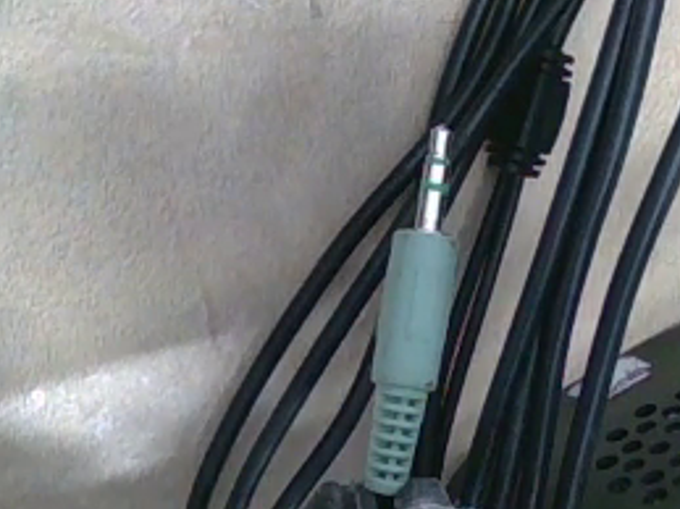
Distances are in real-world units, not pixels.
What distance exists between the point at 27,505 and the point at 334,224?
0.06 m

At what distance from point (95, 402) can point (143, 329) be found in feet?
0.04

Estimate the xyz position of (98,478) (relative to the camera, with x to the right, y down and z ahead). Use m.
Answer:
(-0.037, 0.035, 0.176)

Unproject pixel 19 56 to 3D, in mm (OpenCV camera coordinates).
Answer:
(-41, -26, 153)

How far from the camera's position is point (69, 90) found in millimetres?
157

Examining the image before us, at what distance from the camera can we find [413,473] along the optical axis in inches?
5.57

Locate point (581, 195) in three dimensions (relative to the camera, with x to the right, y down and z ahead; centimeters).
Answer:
(3.1, -0.7, 14.2)

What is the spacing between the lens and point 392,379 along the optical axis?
0.14 metres

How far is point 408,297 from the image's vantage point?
141mm

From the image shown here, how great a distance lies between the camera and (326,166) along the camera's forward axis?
17.5 centimetres

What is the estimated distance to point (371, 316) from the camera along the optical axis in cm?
18.5

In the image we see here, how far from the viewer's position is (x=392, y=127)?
0.18m

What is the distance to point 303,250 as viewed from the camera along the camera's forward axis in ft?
0.58

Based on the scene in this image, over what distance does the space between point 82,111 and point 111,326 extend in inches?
1.26

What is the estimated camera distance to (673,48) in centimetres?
19.2
